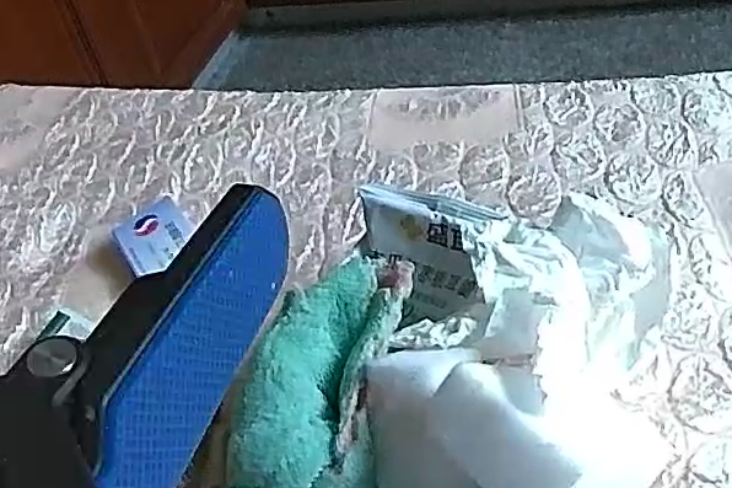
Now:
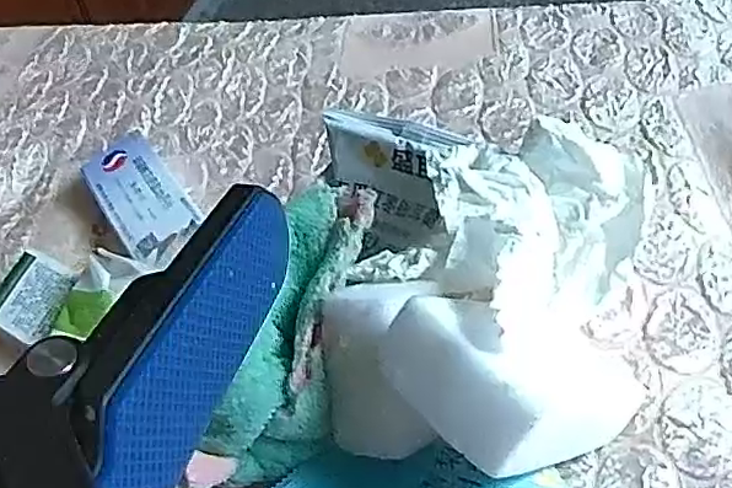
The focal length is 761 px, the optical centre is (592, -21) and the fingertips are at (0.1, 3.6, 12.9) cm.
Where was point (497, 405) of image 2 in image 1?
[540, 462]
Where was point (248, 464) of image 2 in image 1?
out of view
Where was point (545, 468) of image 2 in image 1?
out of view
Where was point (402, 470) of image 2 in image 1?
out of view
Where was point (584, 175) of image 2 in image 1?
[613, 248]
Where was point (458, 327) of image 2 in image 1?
[503, 391]
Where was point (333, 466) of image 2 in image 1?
out of view
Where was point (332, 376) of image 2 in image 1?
[377, 439]
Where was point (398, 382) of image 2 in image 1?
[445, 444]
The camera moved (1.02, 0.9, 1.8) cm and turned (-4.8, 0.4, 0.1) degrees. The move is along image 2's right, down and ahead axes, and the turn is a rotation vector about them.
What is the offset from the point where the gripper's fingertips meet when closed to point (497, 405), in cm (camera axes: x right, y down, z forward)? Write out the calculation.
In image 1: (540, 462)
Lens distortion: too large to triangulate
Depth: about 18.9 cm
Right of the camera: about -2.7 cm
Down from the camera: about 12.0 cm
From the fingertips = (right, down, depth) - fingertips = (-2.7, 12.0, 18.9) - (0.1, 3.6, 12.9) = (-2.8, 8.4, 6.0) cm
Between the fingers? no
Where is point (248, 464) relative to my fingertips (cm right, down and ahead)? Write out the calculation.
In image 1: out of view, so can't triangulate
Depth: about 20.6 cm
Right of the camera: about -12.0 cm
Down from the camera: about 16.9 cm
From the fingertips = (right, down, depth) - fingertips = (-12.0, 16.9, 20.6) - (0.1, 3.6, 12.9) = (-12.1, 13.3, 7.7) cm
Between the fingers? no
